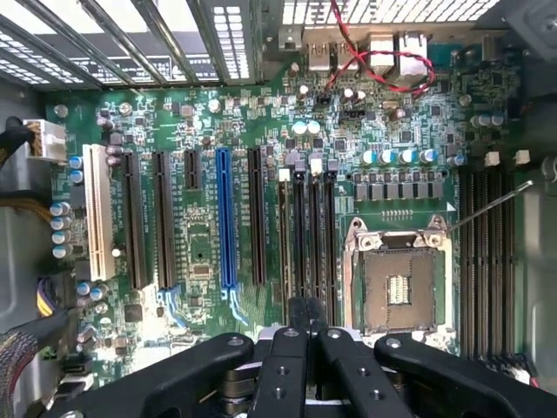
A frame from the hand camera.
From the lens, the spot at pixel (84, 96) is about 23 centimetres away.
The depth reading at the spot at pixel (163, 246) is 23 centimetres.
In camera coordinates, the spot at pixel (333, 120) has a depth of 23 centimetres.
